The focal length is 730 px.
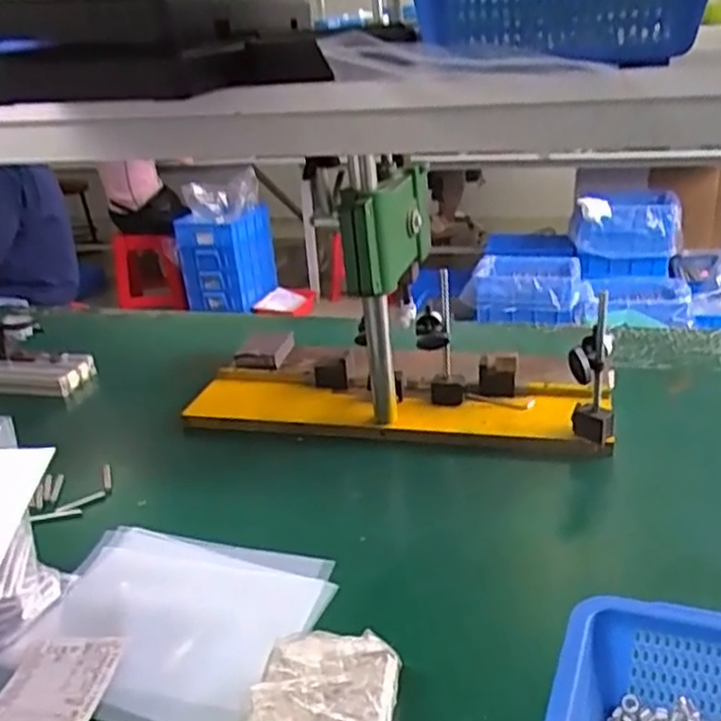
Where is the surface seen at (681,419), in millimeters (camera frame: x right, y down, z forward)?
(457, 84, 1027)

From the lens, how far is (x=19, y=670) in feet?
2.20

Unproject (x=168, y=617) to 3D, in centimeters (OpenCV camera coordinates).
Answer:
(-18.9, 25.4, 73.1)

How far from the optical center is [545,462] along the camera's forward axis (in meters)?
0.95

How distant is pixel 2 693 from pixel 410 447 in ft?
1.78

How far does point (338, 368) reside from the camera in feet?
3.80

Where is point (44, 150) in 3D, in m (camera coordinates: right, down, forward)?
(-0.259, -0.172, 0.616)

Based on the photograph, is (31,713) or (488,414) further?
(488,414)

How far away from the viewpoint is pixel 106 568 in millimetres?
816

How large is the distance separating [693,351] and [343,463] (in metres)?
0.64

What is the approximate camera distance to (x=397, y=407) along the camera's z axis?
1.06 meters

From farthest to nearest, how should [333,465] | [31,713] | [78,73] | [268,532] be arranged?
1. [333,465]
2. [268,532]
3. [31,713]
4. [78,73]

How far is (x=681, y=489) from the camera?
0.88 metres

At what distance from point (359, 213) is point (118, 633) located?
526mm

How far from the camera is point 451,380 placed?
3.456ft

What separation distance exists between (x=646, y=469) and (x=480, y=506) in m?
0.24

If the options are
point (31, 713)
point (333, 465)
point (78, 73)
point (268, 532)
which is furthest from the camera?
point (333, 465)

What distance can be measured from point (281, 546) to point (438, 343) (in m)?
0.37

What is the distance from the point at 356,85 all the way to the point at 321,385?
671 millimetres

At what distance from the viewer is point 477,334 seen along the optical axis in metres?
1.34

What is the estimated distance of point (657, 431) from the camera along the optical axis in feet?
3.28

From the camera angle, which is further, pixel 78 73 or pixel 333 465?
pixel 333 465

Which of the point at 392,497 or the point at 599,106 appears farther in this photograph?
the point at 392,497
